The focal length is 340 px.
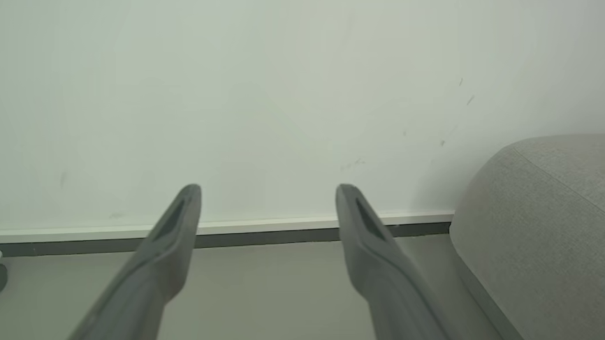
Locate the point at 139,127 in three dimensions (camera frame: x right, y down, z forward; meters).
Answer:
(-0.294, -0.078, 0.582)

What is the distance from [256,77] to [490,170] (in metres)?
0.437

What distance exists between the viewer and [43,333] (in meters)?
0.521

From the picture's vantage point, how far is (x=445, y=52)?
0.639 metres

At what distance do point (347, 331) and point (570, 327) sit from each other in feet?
1.077

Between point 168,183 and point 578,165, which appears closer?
point 578,165

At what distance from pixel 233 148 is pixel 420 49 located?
384mm

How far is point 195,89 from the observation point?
0.574 m

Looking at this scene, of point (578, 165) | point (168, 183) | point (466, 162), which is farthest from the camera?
point (466, 162)

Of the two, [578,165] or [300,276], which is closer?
[578,165]

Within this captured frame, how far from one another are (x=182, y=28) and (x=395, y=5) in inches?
13.86

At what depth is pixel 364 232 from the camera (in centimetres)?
10.1

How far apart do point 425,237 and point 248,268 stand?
0.438 m

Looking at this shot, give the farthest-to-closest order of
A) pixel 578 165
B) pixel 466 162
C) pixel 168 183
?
pixel 466 162, pixel 168 183, pixel 578 165

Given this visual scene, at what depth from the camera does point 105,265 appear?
2.165ft

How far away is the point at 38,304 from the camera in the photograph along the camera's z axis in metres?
0.562

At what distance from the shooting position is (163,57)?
0.538 m

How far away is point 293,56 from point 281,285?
44.8 cm

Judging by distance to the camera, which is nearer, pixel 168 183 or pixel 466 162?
pixel 168 183

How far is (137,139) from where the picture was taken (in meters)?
0.592

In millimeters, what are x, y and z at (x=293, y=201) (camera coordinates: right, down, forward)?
(-19, 68, 731)

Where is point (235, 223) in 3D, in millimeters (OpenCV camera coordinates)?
(-147, 118, 723)

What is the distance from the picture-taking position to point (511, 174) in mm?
572
